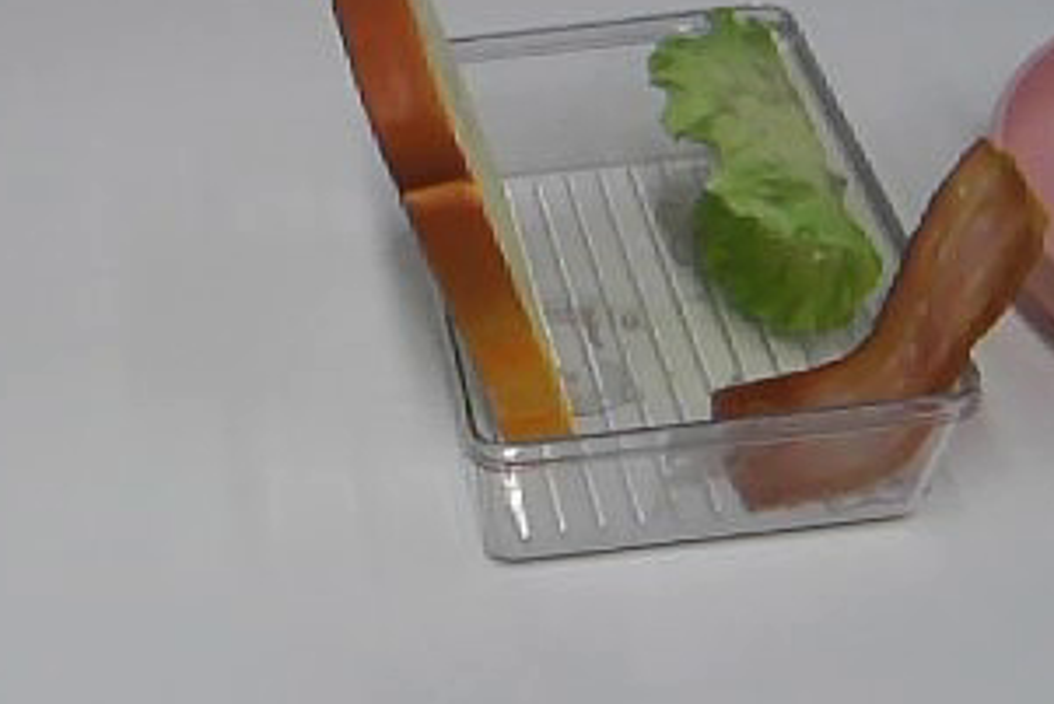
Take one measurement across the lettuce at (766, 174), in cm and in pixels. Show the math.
Actual size ≈ 4.2 cm
Edge pixels: (698, 207), (821, 148)
Apparent size = √((821 − 698)² + (207 − 148)²) = 136 px
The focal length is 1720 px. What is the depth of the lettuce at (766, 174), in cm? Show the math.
Distance from the camera = focal length × actual size / apparent size = 1720 × 4.2 / 136 = 53.1 cm
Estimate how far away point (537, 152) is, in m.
0.587
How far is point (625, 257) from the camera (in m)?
0.560
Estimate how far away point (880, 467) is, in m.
0.464
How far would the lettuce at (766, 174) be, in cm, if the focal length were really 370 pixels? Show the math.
Distance from the camera = focal length × actual size / apparent size = 370 × 4.2 / 136 = 11.4 cm
